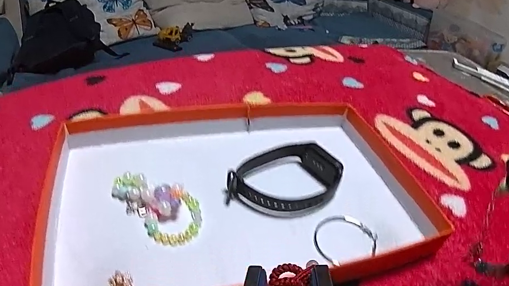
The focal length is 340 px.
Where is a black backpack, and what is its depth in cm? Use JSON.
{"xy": [62, 36], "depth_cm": 102.9}
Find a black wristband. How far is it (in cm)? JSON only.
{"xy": [324, 169], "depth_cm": 29.7}
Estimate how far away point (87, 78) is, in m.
0.39
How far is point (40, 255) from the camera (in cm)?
17.0
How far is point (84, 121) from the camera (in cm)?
26.5
